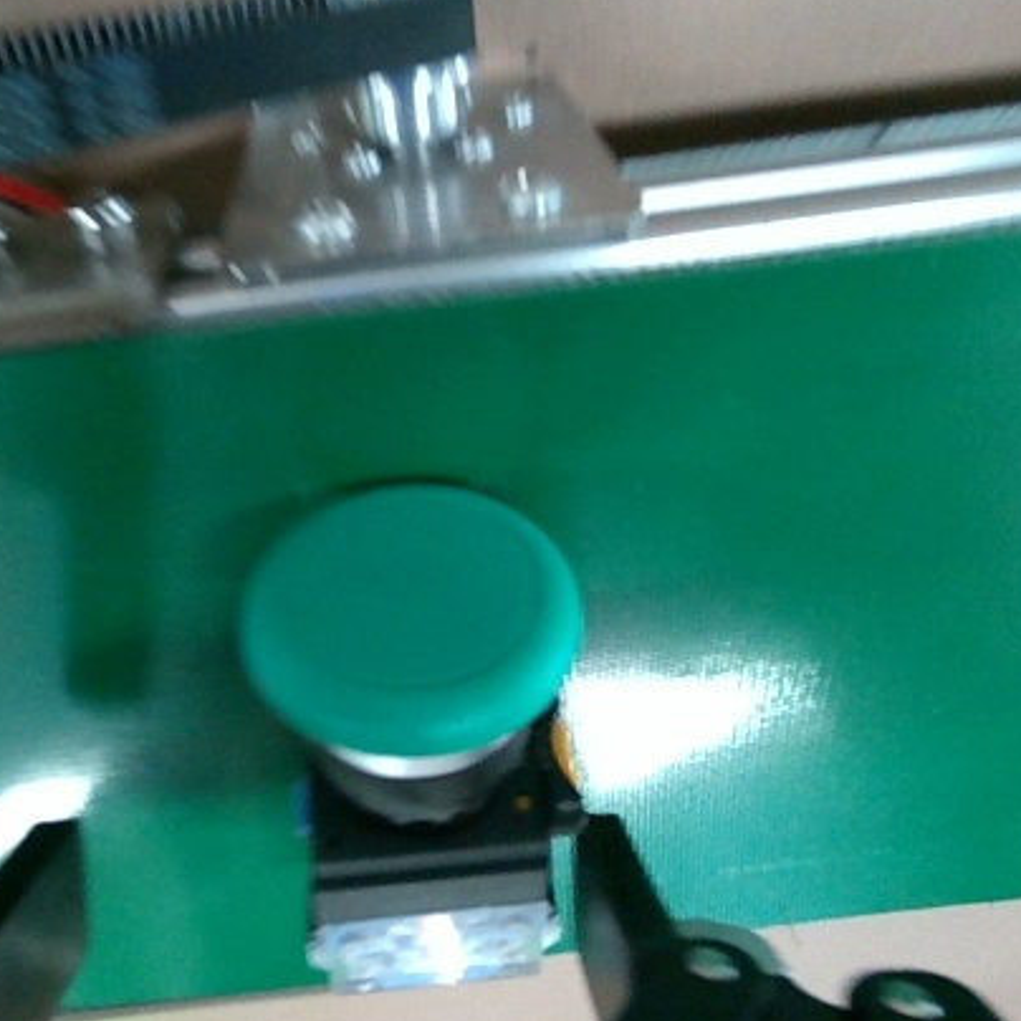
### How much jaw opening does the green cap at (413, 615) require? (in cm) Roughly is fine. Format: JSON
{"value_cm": 4}

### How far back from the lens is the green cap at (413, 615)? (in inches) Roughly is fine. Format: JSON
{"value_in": 5}

